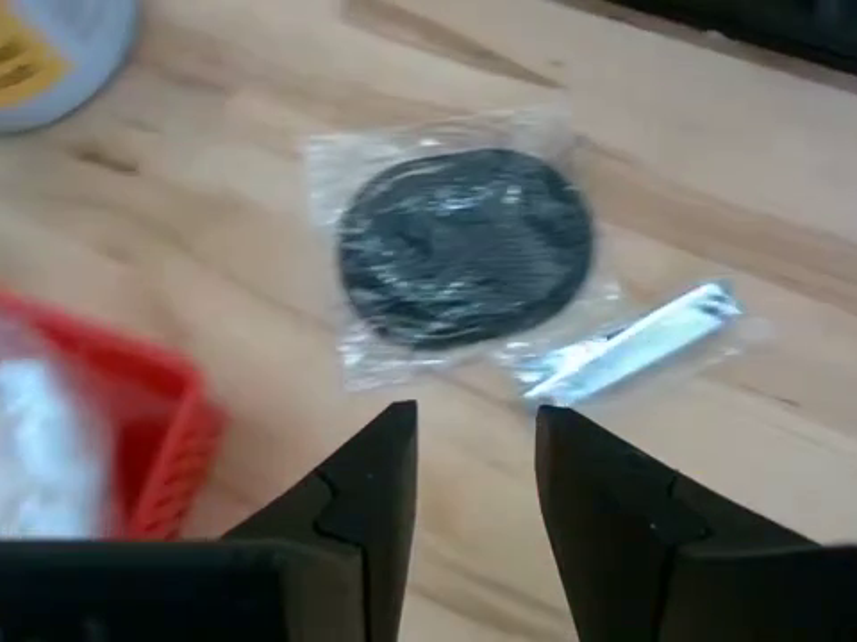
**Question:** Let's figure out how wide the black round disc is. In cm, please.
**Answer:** about 9.6 cm

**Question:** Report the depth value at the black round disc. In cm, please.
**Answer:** about 22.1 cm

